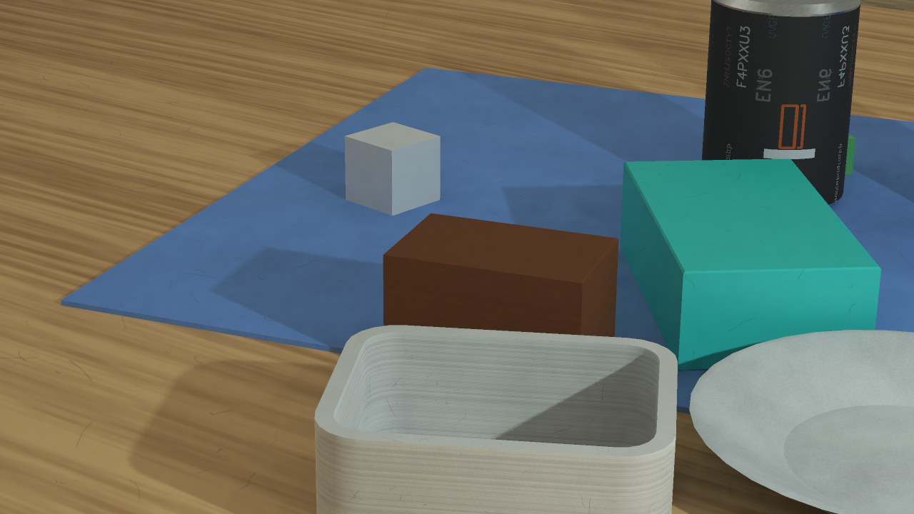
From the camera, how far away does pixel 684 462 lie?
663mm

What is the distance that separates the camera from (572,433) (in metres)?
0.666

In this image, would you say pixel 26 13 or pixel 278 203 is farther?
pixel 26 13

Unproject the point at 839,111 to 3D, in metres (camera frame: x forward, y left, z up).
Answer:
(0.893, -0.192, 0.073)

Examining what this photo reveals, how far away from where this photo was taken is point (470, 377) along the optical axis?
0.662 m

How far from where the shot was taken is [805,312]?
0.727 meters

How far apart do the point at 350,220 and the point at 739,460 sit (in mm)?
329

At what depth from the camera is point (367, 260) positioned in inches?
33.29

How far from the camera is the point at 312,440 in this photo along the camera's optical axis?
2.222 feet

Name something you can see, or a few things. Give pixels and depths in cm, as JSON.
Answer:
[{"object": "block", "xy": [501, 278], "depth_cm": 69.6}]

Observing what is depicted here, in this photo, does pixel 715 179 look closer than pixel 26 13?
Yes

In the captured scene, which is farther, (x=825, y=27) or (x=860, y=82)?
(x=860, y=82)

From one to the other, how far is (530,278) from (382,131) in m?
0.250

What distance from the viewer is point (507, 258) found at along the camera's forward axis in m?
0.707

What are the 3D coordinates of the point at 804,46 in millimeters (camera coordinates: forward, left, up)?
(870, -170, 103)

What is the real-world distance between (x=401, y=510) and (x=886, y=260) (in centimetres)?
35.7

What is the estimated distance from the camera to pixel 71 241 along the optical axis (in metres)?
0.874

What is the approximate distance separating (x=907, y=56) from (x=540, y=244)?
1.903ft
